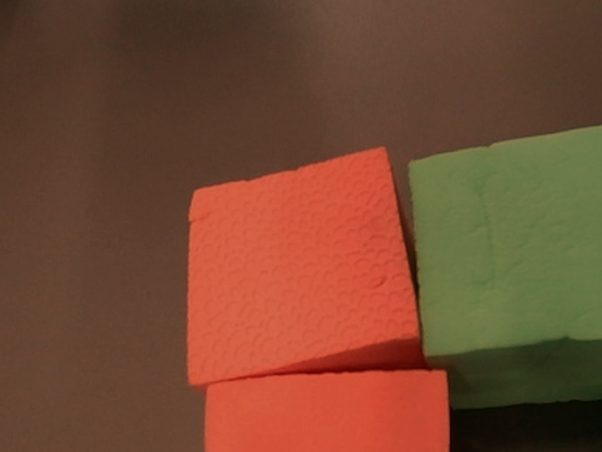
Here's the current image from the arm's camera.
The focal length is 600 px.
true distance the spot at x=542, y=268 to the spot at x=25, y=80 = 11.5 inches
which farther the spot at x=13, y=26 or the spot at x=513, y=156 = the spot at x=13, y=26
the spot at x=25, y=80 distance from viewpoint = 13.2 inches
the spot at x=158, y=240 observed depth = 10.0 inches
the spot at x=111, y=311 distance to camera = 9.6 inches
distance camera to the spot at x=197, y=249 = 6.7 inches
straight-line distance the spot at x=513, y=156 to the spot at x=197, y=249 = 3.6 inches
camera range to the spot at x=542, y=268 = 5.5 inches
